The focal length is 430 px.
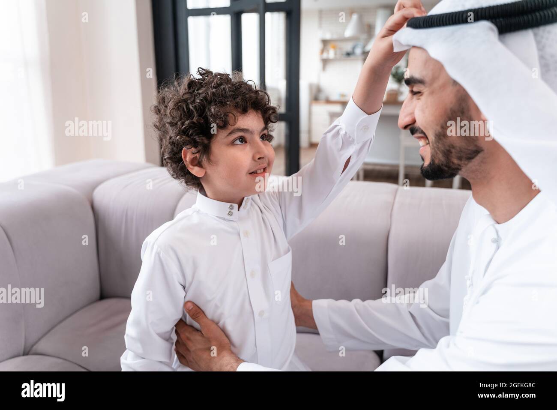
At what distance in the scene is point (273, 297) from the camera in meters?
1.09

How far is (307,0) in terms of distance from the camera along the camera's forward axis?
28.6 feet

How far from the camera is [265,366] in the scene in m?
1.08

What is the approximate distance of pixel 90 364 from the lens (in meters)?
1.41

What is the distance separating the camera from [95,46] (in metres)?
3.46

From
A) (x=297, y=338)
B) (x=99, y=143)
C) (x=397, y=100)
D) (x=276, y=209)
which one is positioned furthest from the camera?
(x=397, y=100)

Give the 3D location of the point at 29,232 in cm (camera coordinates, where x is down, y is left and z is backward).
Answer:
(9, 84, -146)

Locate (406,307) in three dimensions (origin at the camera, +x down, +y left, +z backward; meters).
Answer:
(0.28, -0.35, -1.17)

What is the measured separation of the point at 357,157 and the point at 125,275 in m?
1.15

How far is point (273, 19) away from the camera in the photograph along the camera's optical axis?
8266 millimetres

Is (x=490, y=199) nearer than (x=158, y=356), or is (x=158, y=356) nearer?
(x=490, y=199)

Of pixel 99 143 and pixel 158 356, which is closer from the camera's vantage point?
pixel 158 356

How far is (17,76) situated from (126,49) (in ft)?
2.62

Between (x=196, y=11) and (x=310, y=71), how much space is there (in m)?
7.12

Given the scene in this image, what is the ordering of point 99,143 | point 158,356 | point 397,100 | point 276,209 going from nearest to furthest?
point 158,356 < point 276,209 < point 99,143 < point 397,100

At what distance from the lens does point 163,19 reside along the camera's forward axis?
11.4ft

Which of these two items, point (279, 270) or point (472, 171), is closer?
point (472, 171)

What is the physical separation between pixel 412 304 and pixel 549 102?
0.70 metres

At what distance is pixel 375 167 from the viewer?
6.86m

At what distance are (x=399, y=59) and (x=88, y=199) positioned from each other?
4.61 feet

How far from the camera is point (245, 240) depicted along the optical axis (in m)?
1.08

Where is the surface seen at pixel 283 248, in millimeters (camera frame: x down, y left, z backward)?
(118, -14, -1163)

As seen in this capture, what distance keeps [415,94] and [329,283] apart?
3.01ft
